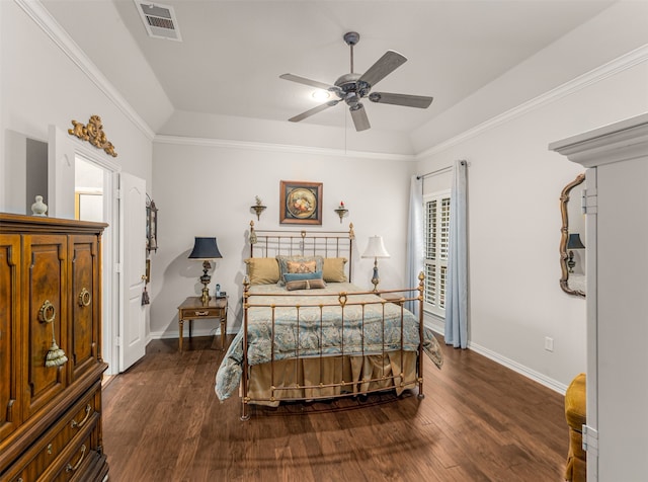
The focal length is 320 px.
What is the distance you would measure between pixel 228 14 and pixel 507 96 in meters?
2.92

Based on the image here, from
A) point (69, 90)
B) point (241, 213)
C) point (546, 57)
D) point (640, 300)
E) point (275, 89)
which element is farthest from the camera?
point (241, 213)

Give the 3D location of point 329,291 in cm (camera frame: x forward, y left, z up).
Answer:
(409, -7, -64)

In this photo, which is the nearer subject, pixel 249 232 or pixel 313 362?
pixel 313 362

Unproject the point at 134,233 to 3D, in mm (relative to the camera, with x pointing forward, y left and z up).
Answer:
(3701, 2181, 87)

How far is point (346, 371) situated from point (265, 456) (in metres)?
1.01

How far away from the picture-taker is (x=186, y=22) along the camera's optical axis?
8.55 feet

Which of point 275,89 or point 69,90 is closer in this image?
point 69,90

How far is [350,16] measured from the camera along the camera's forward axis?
8.22 feet

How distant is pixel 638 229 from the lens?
707mm

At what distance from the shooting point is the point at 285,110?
433 cm

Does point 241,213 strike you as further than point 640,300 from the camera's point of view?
Yes

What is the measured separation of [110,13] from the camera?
95.6 inches

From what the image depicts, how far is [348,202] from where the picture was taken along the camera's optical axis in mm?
5410

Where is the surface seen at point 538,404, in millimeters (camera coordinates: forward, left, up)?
(2816, -1872, -1430)

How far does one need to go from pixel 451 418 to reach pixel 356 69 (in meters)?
3.31

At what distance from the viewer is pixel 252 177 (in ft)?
16.4

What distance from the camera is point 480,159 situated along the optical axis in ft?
13.5

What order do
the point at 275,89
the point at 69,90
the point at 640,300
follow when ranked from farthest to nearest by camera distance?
the point at 275,89
the point at 69,90
the point at 640,300

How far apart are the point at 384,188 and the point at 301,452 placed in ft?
14.0

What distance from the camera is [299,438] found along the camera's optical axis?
92.1 inches

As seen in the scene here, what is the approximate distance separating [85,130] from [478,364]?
4.53 metres

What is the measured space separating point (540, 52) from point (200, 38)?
303 cm
